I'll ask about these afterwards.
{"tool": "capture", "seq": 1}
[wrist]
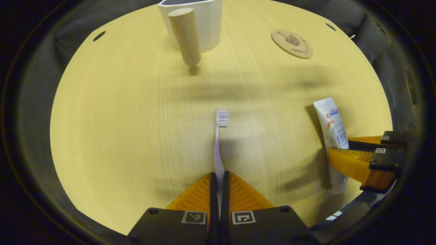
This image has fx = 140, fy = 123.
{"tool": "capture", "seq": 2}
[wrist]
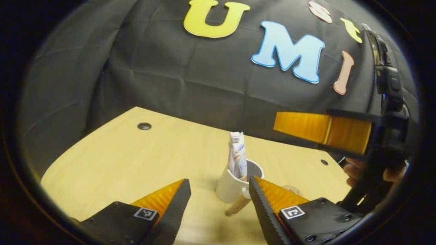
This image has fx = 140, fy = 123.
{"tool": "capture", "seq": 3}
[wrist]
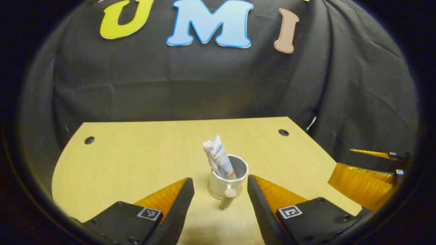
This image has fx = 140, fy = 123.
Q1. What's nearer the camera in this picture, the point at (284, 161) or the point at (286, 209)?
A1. point at (286, 209)

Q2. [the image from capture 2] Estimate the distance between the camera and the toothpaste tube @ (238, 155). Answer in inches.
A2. 9.3

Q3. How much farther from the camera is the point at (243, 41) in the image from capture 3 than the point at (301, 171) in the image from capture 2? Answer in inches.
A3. 3.6

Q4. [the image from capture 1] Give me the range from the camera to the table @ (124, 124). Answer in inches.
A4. 6.0

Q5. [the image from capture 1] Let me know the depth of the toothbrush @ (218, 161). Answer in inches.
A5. 5.6

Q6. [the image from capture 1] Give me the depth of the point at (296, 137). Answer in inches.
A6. 6.1

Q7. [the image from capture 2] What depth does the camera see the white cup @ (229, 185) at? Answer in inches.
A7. 9.7

